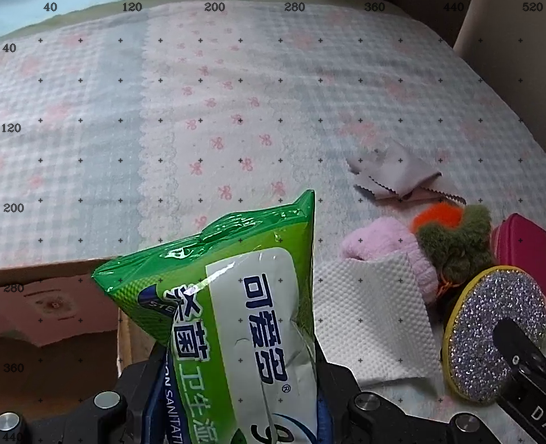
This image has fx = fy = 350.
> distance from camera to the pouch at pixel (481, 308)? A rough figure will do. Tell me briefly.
It's 22 cm away.
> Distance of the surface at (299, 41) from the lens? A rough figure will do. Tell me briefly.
46 cm.
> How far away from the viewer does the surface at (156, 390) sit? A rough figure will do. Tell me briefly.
Roughly 8 cm.
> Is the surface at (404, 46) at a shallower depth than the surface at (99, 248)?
No.
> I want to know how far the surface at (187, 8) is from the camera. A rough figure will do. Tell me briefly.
I'd say 50 cm.
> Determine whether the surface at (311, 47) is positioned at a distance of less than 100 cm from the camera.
Yes.
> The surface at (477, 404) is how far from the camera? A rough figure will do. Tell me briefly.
It's about 22 cm away.
